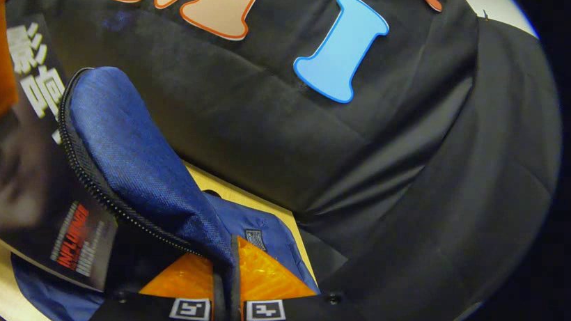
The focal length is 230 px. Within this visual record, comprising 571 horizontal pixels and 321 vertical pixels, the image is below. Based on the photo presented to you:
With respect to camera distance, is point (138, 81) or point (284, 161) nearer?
point (138, 81)

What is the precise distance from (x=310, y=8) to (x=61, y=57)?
25.97 inches

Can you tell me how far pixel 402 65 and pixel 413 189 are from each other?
401mm

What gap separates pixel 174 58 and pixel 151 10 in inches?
5.68

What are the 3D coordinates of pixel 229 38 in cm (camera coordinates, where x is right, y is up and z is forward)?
(-10.2, 28.5, 39.1)

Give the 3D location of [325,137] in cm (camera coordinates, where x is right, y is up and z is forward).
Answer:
(10.1, 6.3, 55.4)

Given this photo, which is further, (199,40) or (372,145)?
(372,145)

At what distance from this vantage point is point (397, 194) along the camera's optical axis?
2.101 ft

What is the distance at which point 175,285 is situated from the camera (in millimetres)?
76

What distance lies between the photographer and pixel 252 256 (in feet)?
0.371

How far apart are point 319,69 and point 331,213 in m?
0.468

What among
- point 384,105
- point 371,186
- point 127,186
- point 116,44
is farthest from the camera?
point 371,186

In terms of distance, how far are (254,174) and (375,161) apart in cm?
34.1

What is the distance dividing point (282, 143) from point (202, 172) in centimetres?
22.5

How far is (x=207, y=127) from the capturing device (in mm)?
496

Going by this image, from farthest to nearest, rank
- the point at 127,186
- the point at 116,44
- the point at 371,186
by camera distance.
the point at 371,186 > the point at 116,44 > the point at 127,186

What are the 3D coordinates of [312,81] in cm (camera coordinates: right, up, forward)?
(6.7, 19.6, 47.7)

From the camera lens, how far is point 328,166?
0.601 metres

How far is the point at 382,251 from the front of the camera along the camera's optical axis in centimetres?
59.9

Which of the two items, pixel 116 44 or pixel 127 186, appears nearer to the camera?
pixel 127 186

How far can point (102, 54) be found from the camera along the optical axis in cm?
33.9

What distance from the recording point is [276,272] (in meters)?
0.100

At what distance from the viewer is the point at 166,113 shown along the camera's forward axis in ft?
1.514
